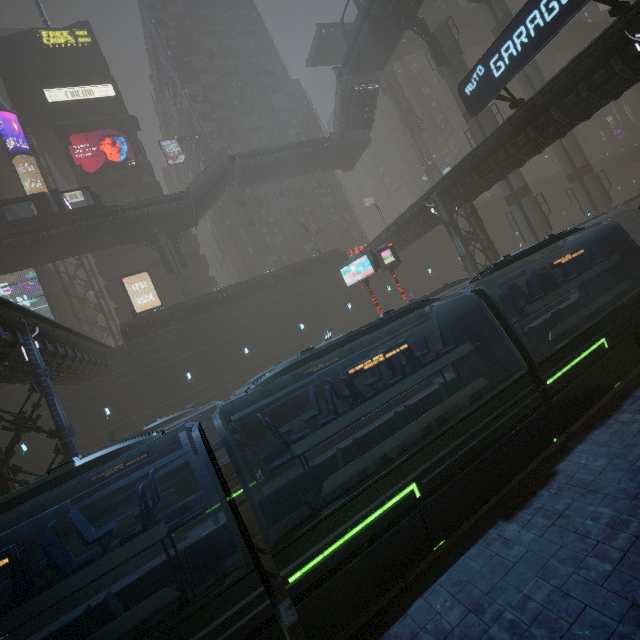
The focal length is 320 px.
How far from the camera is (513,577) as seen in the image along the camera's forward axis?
19.2 feet

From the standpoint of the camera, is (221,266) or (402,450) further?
(221,266)

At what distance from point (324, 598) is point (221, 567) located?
2890 millimetres

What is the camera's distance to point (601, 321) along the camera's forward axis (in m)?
10.5

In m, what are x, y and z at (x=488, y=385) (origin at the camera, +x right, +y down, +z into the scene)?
(5.51, 2.14, 10.47)

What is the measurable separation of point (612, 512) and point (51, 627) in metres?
15.3

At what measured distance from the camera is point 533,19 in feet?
46.0

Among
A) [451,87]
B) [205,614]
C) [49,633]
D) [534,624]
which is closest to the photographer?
[534,624]

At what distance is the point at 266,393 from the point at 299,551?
24.8 m

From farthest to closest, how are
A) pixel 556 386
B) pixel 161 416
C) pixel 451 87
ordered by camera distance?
pixel 451 87, pixel 161 416, pixel 556 386

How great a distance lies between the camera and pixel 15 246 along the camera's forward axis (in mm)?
27047

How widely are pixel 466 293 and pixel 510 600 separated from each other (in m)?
7.10

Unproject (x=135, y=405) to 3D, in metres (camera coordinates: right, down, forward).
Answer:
(-15.50, 7.18, 26.89)

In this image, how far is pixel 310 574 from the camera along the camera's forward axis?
613 centimetres

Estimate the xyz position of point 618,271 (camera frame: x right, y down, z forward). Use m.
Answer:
(12.19, -1.98, 13.07)

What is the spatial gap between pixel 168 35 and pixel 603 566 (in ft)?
216

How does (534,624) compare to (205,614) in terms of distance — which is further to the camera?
(205,614)

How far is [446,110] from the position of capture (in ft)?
208

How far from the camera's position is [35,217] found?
27.7 meters

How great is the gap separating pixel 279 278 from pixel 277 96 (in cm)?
3418

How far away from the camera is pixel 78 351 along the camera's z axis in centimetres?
2112

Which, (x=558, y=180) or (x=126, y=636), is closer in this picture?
(x=126, y=636)

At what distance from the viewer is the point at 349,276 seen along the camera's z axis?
22.6 meters
